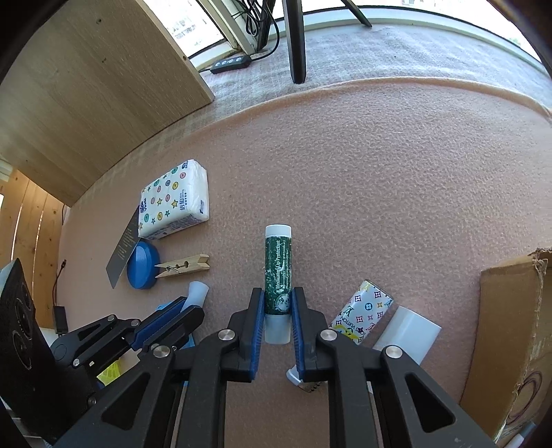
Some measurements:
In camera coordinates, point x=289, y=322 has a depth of 11.7 cm.
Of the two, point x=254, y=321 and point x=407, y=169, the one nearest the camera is point x=254, y=321.
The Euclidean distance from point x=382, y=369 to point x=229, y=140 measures 21.2 cm.
